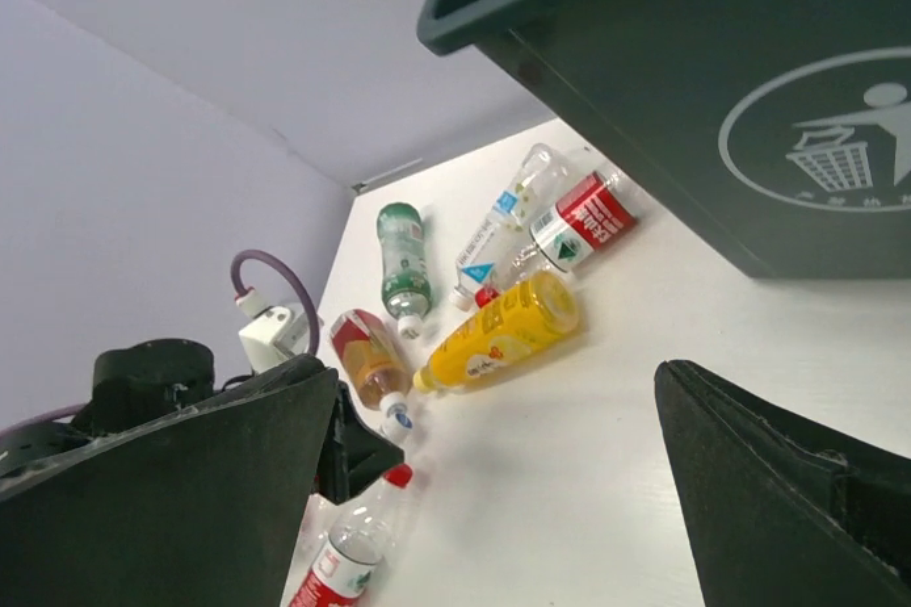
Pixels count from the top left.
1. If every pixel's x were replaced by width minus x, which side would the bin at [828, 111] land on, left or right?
Left.
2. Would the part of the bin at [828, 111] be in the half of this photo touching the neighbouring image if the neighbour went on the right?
Yes.
